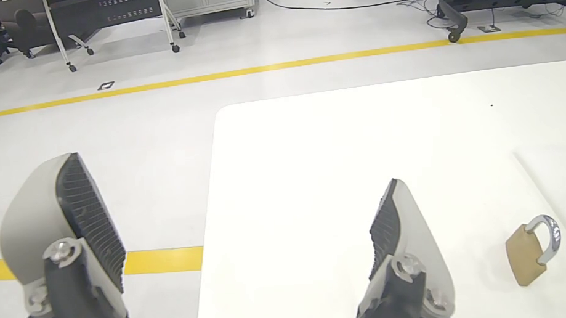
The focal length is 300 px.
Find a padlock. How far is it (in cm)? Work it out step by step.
Location: (533, 251)
Endpoints: (515, 231), (547, 263)
Apparent span = sqrt((547 - 515)^2 + (263 - 231)^2) = 45 px
True span ≈ 3.8 cm
Depth = focal length * true span / apparent span = 300 * 3.8 / 45 = 25.3 cm
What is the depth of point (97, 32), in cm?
355.5
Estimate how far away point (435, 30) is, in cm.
215.7
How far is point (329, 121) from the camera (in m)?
0.436
